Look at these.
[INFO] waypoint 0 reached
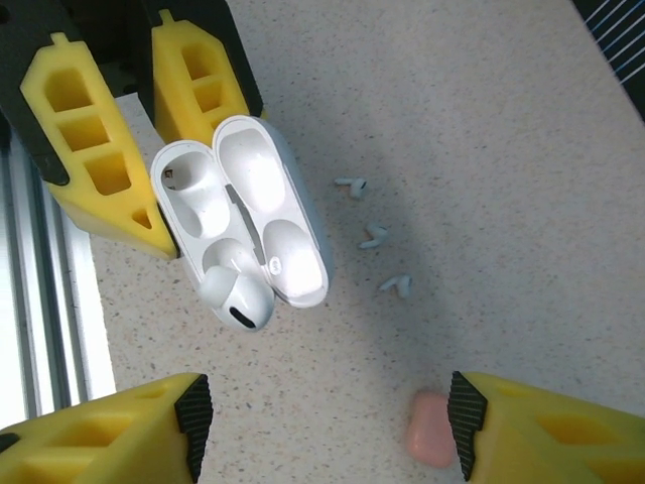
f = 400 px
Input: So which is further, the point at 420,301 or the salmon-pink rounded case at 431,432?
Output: Of the point at 420,301 and the salmon-pink rounded case at 431,432, the more remote from the camera is the point at 420,301.
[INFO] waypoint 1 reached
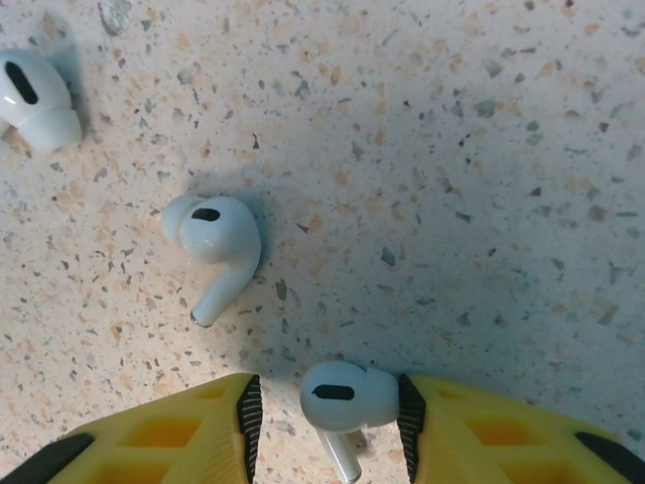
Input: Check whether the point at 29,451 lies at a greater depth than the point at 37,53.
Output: yes
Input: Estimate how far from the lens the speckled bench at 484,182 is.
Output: From the lens, the speckled bench at 484,182 is about 8cm away.
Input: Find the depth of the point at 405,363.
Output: From where the picture was taken, the point at 405,363 is about 9cm away.
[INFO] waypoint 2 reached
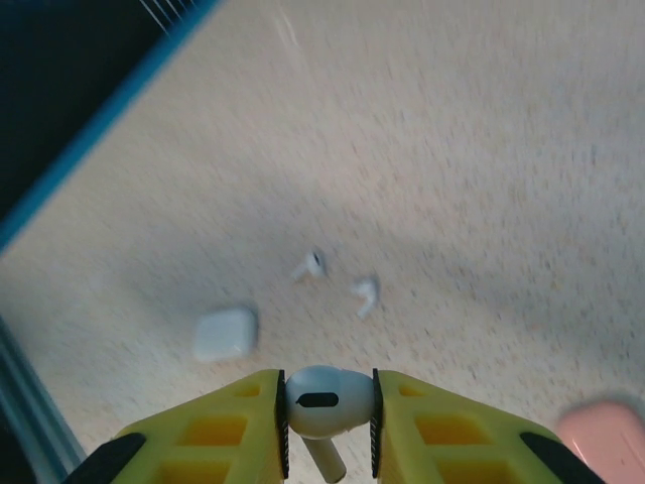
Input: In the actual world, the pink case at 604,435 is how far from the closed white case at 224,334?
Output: The actual distance between the pink case at 604,435 and the closed white case at 224,334 is close to 27cm.
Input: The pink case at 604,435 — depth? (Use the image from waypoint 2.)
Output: The camera is separated from the pink case at 604,435 by 21cm.
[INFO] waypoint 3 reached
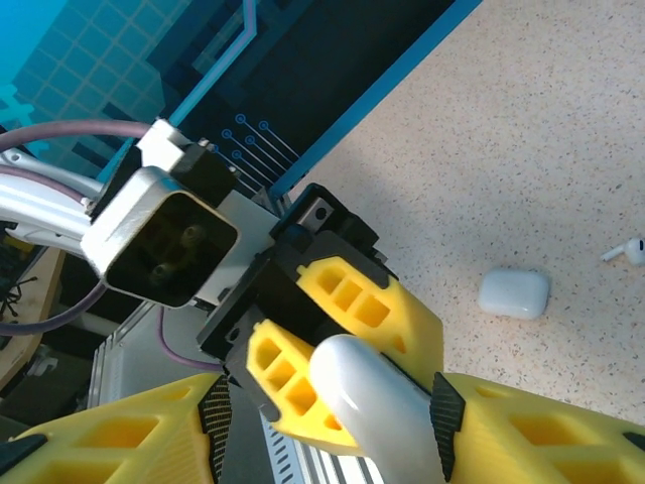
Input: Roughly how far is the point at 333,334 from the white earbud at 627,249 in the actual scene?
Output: The estimated distance from the white earbud at 627,249 to the point at 333,334 is 28cm.
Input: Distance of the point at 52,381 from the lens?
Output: Relative to the camera, the point at 52,381 sits at a depth of 165cm.
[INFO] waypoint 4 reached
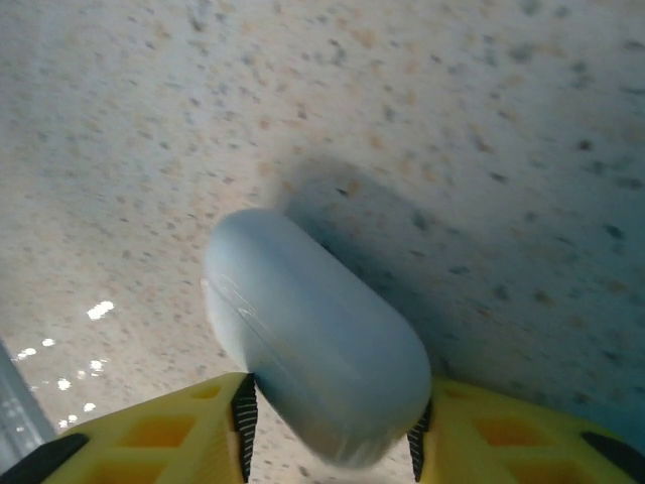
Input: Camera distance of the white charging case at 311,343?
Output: From where the picture was taken, the white charging case at 311,343 is about 7cm away.
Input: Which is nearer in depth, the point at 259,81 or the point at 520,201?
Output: From the camera's viewpoint, the closer of the point at 259,81 and the point at 520,201 is the point at 520,201.
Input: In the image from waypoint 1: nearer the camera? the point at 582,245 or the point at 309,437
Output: Between the point at 582,245 and the point at 309,437, the one more in the foreground is the point at 582,245.
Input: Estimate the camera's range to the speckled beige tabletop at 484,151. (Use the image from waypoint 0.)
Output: The speckled beige tabletop at 484,151 is at a depth of 47cm.
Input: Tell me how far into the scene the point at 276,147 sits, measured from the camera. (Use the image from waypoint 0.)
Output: The point at 276,147 lies at roughly 11cm from the camera.
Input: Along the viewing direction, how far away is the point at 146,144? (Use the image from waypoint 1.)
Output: The range from the camera to the point at 146,144 is 9cm.
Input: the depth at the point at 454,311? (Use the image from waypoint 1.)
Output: The camera is separated from the point at 454,311 by 9cm.
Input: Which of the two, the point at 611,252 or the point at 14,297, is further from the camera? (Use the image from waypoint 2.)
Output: Of the point at 611,252 and the point at 14,297, the more distant from the viewpoint is the point at 14,297.
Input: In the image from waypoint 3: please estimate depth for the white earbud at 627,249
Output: The range from the camera to the white earbud at 627,249 is 32cm.
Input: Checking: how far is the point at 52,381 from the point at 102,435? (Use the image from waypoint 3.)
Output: The actual distance between the point at 52,381 and the point at 102,435 is close to 201cm.
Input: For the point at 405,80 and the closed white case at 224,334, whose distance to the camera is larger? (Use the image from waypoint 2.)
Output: Of the point at 405,80 and the closed white case at 224,334, the more remote from the camera is the point at 405,80.
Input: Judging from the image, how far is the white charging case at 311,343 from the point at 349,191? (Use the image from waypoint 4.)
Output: Measured in 3D, the distance from the white charging case at 311,343 to the point at 349,191 is 4cm.
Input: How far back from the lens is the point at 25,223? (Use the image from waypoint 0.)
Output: Looking through the camera, the point at 25,223 is about 34cm away.
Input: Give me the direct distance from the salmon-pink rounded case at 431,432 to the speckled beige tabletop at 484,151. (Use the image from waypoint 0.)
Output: Taking depth into account, the salmon-pink rounded case at 431,432 and the speckled beige tabletop at 484,151 are 32cm apart.
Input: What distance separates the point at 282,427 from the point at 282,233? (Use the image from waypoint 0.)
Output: The point at 282,427 and the point at 282,233 sit about 26cm from each other.
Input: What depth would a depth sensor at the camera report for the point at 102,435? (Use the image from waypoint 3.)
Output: The point at 102,435 sits 7cm from the camera.
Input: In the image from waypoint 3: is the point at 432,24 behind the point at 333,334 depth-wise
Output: yes
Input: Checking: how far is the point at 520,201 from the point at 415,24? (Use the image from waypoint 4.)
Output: The segment joining the point at 520,201 and the point at 415,24 has a length of 4cm.
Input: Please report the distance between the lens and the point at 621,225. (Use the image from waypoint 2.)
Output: The photo places the point at 621,225 at a depth of 28cm.
